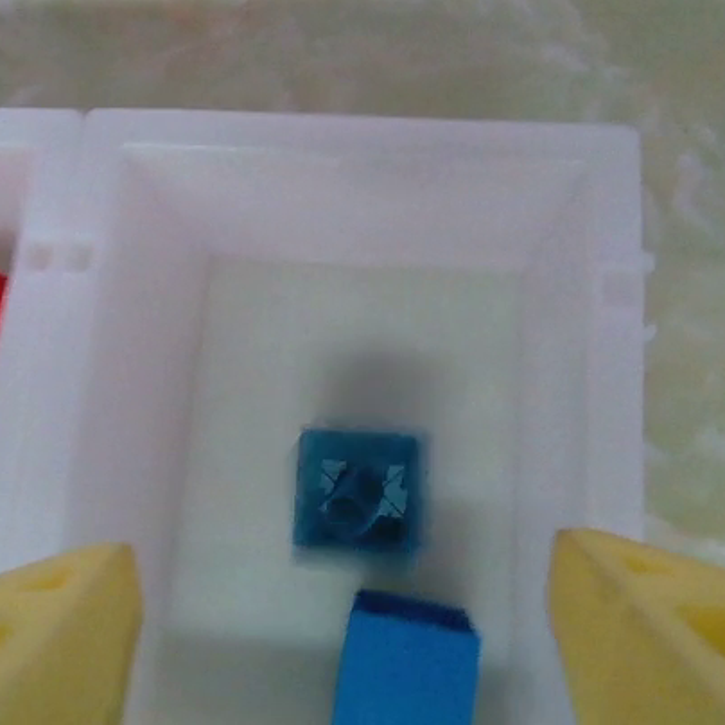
**Rotate this image 180 degrees: would the brighter blue brick seen at (408, 657) then appear higher than the darker blue brick seen at (358, 489)?**
yes

**If this photo were flipped upside down, would the darker blue brick seen at (358, 489) appear below the brighter blue brick seen at (408, 657)?**
yes

